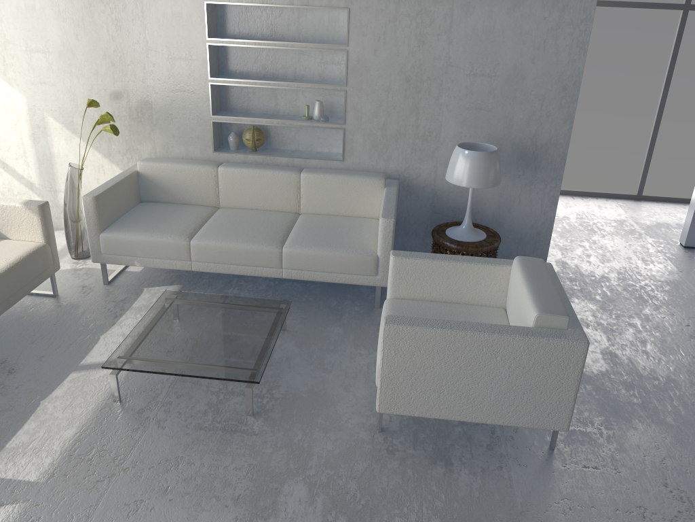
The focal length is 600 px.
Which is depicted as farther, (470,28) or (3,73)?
(3,73)

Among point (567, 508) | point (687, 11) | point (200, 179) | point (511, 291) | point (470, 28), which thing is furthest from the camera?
point (687, 11)

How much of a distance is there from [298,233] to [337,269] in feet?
1.22

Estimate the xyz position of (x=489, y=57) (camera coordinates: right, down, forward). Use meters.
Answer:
(0.90, -1.29, 3.81)

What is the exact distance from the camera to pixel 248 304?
10.8 ft

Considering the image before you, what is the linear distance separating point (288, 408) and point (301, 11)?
2650mm

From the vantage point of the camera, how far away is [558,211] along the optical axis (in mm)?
5492

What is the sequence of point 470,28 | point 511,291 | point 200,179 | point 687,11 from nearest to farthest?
1. point 511,291
2. point 470,28
3. point 200,179
4. point 687,11

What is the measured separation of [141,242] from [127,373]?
96 centimetres

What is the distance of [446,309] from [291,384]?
0.85 metres

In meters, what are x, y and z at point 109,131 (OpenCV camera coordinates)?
(-1.51, -0.82, 3.83)

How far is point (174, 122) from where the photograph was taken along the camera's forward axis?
13.8 feet

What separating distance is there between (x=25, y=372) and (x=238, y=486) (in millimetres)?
1360

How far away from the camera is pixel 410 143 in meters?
4.09

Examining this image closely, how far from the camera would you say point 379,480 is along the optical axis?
242 centimetres

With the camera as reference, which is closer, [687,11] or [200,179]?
[200,179]

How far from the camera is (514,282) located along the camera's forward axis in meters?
2.77

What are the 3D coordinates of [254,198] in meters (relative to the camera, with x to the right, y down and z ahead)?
(-0.63, -0.43, 4.12)

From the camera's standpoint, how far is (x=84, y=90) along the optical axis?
4.19 m

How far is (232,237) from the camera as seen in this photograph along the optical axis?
3.67 m

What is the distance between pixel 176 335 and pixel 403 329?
1.24m

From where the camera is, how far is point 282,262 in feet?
11.9
